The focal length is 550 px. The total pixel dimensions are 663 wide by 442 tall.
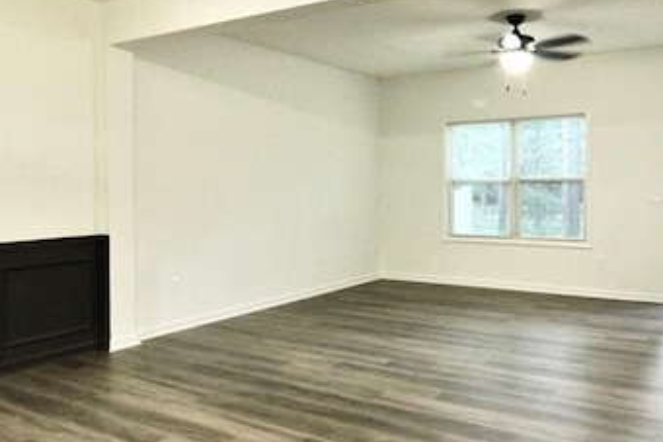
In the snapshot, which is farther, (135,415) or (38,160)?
(38,160)

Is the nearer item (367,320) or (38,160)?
(38,160)

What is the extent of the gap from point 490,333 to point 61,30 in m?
4.32

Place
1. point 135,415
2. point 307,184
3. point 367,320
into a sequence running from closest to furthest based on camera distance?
point 135,415 → point 367,320 → point 307,184

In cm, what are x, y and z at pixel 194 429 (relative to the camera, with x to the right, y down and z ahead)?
(-72, 112, 321)

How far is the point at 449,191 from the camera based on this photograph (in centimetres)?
738

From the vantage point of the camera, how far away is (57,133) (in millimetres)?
4566

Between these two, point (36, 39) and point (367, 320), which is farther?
point (367, 320)

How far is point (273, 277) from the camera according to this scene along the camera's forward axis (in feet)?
20.7

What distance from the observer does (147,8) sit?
4367 millimetres

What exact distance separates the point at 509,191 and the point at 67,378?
5170 millimetres

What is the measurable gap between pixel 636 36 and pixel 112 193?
203 inches

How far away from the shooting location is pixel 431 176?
7.47 metres

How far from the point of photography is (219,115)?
5630 millimetres

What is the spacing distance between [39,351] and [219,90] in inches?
107

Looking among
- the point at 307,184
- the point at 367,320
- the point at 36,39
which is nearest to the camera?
the point at 36,39

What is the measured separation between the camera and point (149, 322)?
5158 millimetres

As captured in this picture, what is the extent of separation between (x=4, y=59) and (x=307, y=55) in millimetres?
3034

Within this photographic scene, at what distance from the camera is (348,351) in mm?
4507

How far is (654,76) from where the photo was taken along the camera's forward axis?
18.5 feet

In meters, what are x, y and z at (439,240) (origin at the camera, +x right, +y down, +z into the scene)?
(1.53, 0.25, 7.45)

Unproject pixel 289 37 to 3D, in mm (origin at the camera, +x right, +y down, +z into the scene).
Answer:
(-393, -1881, 5603)

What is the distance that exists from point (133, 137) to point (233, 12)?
63.3 inches
